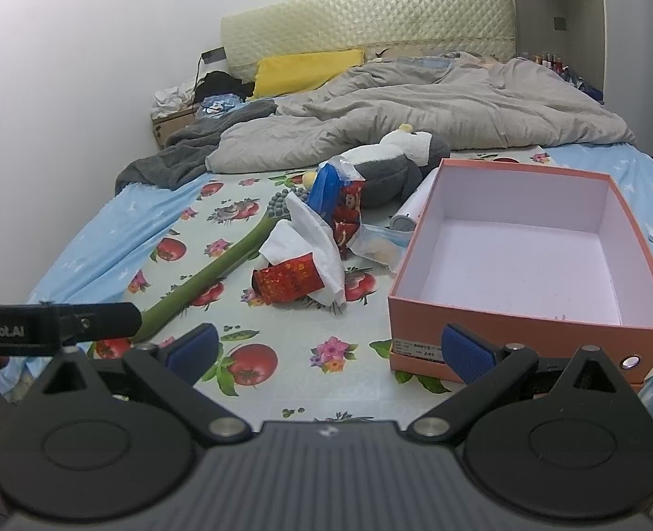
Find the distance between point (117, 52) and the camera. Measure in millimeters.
1412 mm
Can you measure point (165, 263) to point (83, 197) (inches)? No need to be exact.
47 in
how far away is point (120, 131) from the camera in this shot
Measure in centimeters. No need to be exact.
157 cm
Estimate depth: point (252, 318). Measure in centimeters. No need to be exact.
50 cm
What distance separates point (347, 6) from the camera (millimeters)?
1621 mm
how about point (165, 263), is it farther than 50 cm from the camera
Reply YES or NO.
YES
